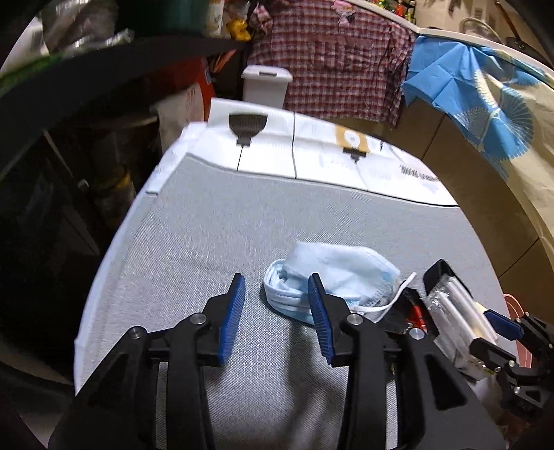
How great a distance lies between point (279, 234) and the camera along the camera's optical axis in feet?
0.59

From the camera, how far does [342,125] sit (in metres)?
1.06

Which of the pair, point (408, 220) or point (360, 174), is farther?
point (360, 174)

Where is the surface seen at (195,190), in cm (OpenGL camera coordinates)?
(-7.6, 3.3, -18.7)

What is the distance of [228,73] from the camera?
0.76 meters

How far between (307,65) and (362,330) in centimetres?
106.3

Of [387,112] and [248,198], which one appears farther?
[387,112]

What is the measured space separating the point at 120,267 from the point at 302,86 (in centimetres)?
104.2

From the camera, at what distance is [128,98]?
286 mm

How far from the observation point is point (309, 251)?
0.13 metres

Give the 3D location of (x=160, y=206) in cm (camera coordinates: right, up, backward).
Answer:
(-9.8, 1.6, -15.9)

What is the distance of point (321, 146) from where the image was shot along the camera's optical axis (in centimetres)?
28.6

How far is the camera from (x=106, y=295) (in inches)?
4.16

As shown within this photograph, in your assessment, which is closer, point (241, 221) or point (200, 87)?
point (241, 221)

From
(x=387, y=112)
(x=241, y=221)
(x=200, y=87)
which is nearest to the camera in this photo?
(x=241, y=221)

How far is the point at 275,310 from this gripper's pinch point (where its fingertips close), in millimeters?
23

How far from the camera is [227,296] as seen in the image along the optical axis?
0.10 m

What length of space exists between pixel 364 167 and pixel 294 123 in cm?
12.1

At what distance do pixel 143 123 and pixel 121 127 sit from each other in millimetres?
46

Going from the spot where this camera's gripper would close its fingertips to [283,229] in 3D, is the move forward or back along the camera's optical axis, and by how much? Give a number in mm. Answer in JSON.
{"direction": "forward", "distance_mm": 55}

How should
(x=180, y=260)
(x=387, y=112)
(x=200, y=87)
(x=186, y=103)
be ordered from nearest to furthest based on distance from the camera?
(x=180, y=260)
(x=186, y=103)
(x=200, y=87)
(x=387, y=112)

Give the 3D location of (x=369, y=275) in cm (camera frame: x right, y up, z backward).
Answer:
(6.2, -3.4, -13.1)

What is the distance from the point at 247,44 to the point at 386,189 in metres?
0.92

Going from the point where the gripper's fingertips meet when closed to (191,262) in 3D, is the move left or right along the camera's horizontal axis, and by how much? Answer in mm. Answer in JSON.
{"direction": "left", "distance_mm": 61}

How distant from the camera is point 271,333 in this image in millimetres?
124

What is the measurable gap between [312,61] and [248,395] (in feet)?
3.62

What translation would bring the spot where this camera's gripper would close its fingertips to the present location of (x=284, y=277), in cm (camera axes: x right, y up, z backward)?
(0.5, 0.2, -0.2)
